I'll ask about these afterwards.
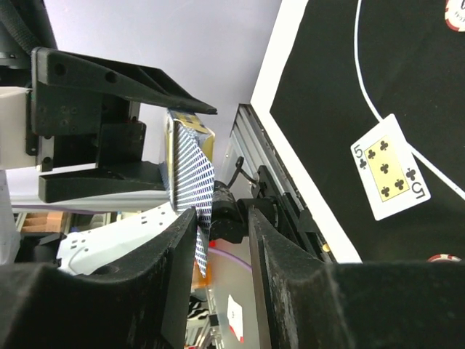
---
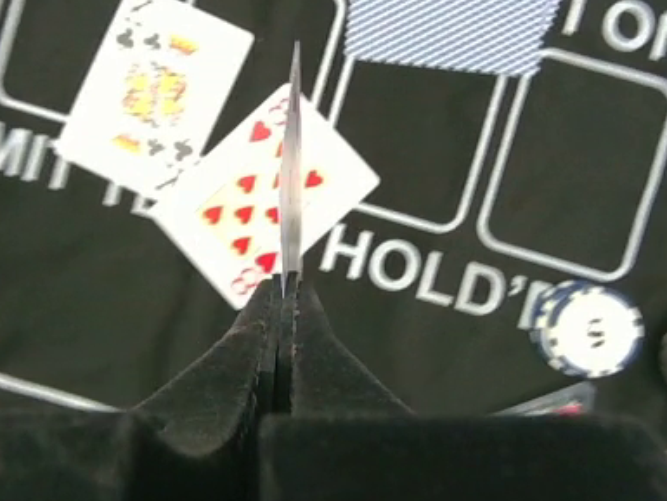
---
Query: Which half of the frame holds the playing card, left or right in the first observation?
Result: Right
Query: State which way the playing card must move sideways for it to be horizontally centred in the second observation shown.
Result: Right
